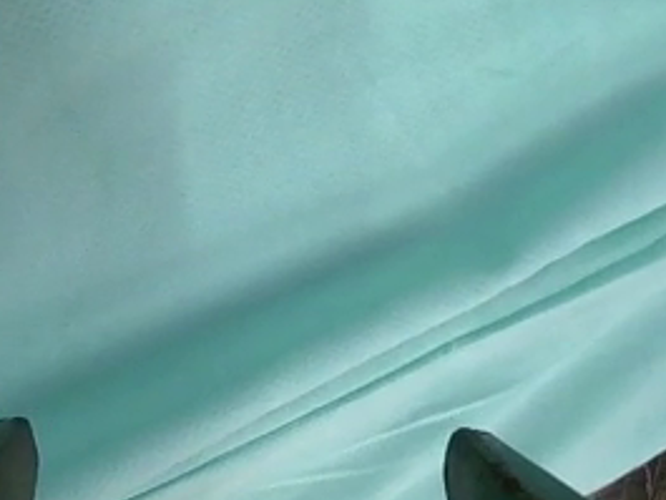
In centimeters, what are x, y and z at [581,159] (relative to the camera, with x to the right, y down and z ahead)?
(5.9, -2.1, 24.0)

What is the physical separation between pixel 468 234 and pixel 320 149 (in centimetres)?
4.4

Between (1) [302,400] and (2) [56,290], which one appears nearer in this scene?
(2) [56,290]

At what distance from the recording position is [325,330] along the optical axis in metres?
0.218

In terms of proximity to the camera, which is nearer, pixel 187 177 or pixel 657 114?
pixel 187 177

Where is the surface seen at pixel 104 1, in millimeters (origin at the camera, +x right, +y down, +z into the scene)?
(-39, -43, 169)

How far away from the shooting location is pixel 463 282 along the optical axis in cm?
23.0

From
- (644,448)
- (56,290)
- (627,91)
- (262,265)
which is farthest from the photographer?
(644,448)

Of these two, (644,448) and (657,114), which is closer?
(657,114)

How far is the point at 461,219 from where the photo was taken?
0.754 ft

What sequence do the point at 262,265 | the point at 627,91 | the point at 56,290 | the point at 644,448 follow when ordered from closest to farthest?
the point at 56,290 < the point at 262,265 < the point at 627,91 < the point at 644,448

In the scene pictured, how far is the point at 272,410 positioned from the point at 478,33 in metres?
0.094

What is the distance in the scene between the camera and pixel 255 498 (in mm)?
236

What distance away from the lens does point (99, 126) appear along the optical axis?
0.585 feet

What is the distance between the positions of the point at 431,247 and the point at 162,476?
0.080 meters

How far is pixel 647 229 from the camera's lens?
0.260 meters

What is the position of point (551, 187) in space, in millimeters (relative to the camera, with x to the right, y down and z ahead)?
(51, -14, 236)

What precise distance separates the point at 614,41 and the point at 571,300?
0.066 meters

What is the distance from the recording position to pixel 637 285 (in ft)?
0.877

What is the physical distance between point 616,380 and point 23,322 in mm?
174

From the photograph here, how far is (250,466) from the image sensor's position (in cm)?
23.2

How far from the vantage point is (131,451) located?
0.667 feet

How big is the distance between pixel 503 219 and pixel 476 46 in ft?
0.135
